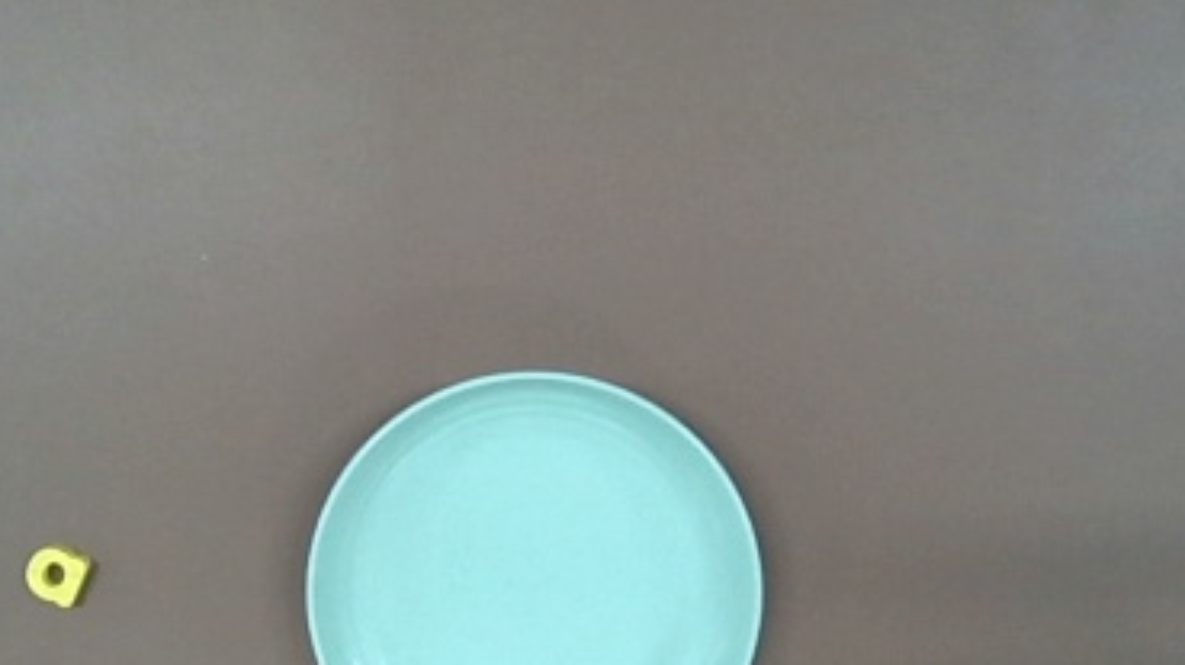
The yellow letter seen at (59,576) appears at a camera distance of 57.0 cm.
